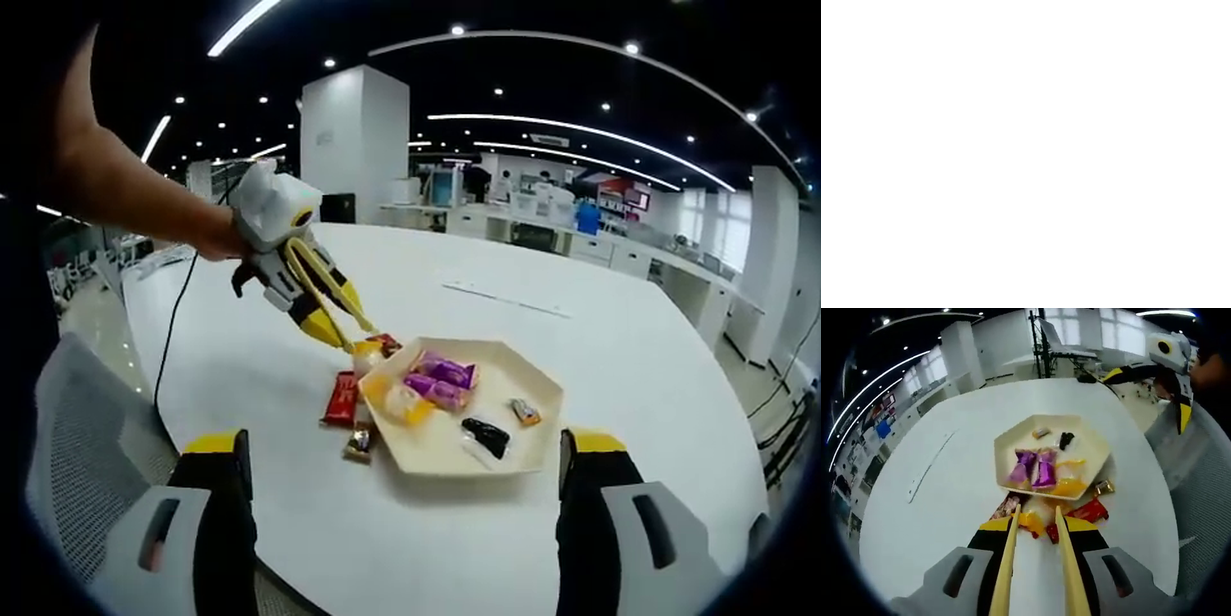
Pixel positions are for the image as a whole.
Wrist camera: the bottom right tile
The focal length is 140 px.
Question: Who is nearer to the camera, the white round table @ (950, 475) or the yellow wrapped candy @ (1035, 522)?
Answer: yellow wrapped candy

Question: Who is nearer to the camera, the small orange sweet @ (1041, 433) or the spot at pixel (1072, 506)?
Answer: spot at pixel (1072, 506)

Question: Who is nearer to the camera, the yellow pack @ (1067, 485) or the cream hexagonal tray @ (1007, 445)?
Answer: yellow pack

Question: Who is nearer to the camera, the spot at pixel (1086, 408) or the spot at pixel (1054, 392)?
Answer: spot at pixel (1086, 408)

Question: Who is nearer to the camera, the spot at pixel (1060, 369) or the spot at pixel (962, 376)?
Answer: spot at pixel (1060, 369)

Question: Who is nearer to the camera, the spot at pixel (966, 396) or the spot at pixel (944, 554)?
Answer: spot at pixel (944, 554)

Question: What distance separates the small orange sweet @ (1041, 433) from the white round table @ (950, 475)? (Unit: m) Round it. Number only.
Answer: 0.23

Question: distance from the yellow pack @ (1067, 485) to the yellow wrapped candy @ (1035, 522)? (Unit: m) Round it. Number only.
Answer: 0.06

